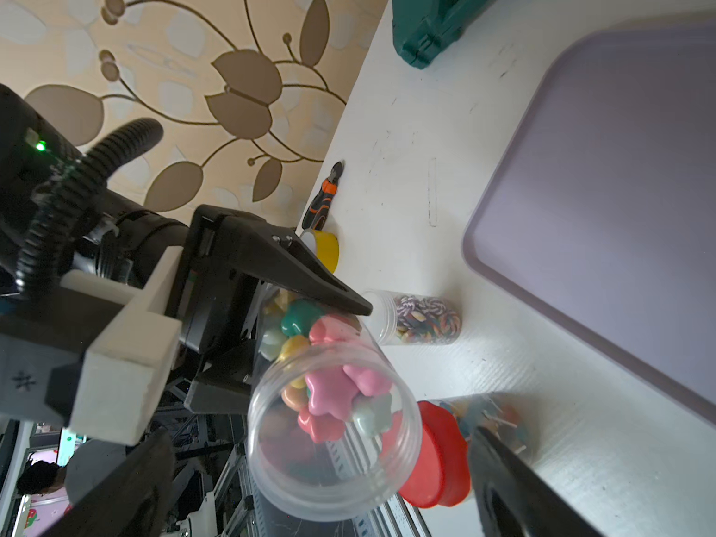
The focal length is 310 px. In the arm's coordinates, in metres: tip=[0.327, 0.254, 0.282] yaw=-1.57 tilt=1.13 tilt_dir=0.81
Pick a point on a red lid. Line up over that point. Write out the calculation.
Red lid: pixel (439, 483)
Spot straight below the gripper: (403, 430)
Offset right in the picture ≈ -0.071 m (as if seen from straight overhead; perspective puts the point's pixel right of the landing spot)
Offset up in the picture ≈ -0.061 m
Picture right, in the arm's axes = (cos(yaw), sin(yaw)) = (cos(-1.57), sin(-1.57)) = (0.001, -1.000)
Picture up, in the arm's axes = (-sin(yaw), cos(yaw)) = (1.000, 0.001)
Move = offset right × picture right + offset up × picture up = -0.071 × (0.001, -1.000) + (-0.061) × (1.000, 0.001) = (-0.061, 0.071) m
Goal = tip + move = (0.327, 0.254) + (-0.061, 0.071) = (0.266, 0.325) m
Distance to move = √((-0.061)² + 0.071²) = 0.094 m
Lined up already (within 0.02 m)? 0.094 ≥ 0.02, so no
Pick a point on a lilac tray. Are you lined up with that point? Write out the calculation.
Lilac tray: pixel (608, 230)
Spot straight below the gripper: (403, 430)
Offset right in the picture ≈ 0.015 m
Offset up in the picture ≈ 0.115 m
Picture right, in the arm's axes = (cos(yaw), sin(yaw)) = (cos(-1.57), sin(-1.57)) = (0.001, -1.000)
Picture up, in the arm's axes = (-sin(yaw), cos(yaw)) = (1.000, 0.001)
Move = offset right × picture right + offset up × picture up = 0.015 × (0.001, -1.000) + 0.115 × (1.000, 0.001) = (0.115, -0.015) m
Goal = tip + move = (0.327, 0.254) + (0.115, -0.015) = (0.442, 0.239) m
Distance to move = √(0.115² + (-0.015)²) = 0.116 m
Lined up (within 0.02 m)? 0.116 ≥ 0.02, so no
